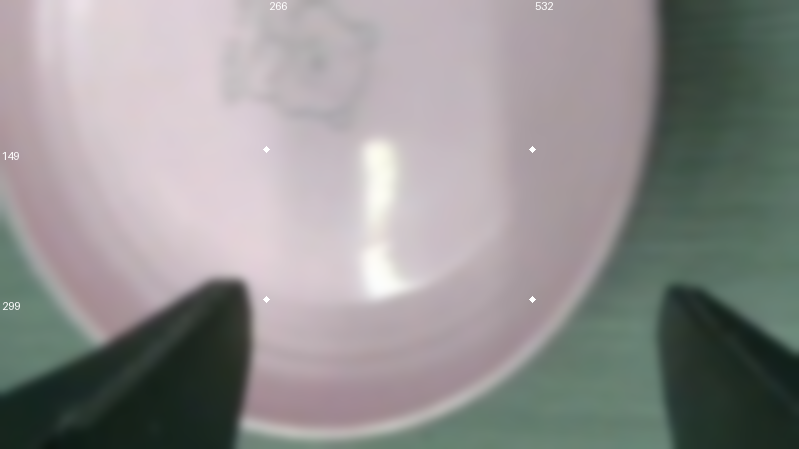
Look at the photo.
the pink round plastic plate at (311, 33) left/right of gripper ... left
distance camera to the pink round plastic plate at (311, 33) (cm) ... 26.2
